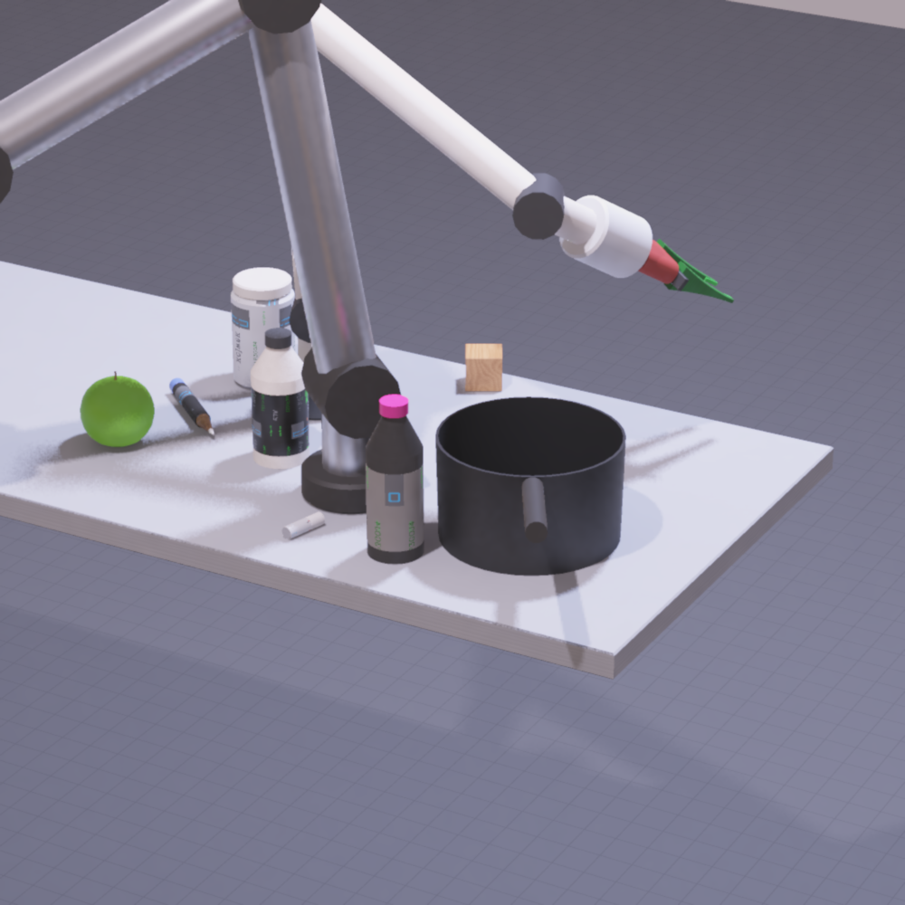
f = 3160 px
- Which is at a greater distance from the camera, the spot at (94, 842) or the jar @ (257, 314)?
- the spot at (94, 842)
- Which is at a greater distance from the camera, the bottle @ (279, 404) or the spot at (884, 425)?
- the spot at (884, 425)
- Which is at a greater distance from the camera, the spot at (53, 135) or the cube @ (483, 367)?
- the cube @ (483, 367)
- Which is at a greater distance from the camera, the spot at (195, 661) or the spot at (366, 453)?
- the spot at (195, 661)
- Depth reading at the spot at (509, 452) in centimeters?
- 342 cm
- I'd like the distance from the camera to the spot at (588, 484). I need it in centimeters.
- 325 cm
